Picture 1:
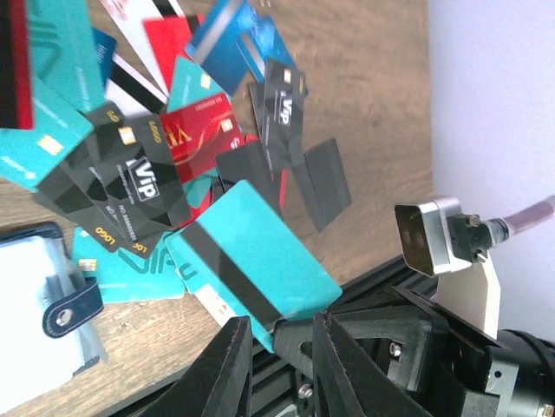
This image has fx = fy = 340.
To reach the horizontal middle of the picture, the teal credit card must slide right.
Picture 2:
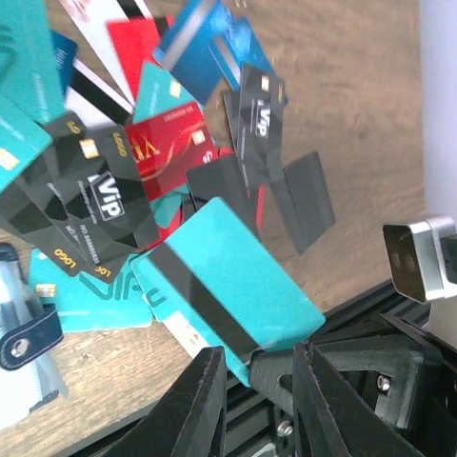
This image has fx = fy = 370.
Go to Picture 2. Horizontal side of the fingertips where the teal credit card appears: left
